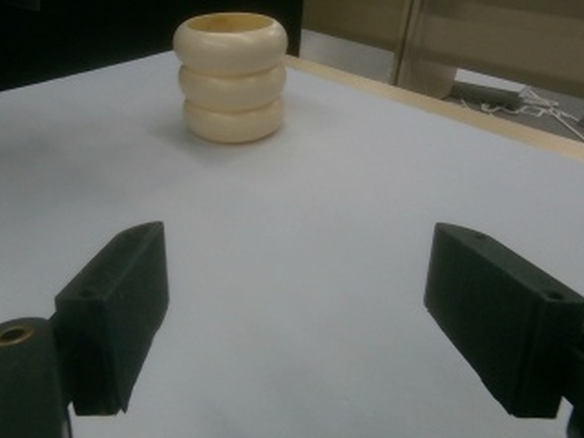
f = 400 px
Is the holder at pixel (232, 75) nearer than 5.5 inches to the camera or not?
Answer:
nope
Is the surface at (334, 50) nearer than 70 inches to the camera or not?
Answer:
nope
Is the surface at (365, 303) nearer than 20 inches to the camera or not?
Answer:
yep
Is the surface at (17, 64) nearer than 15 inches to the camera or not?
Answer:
nope
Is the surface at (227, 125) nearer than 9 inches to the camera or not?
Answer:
nope
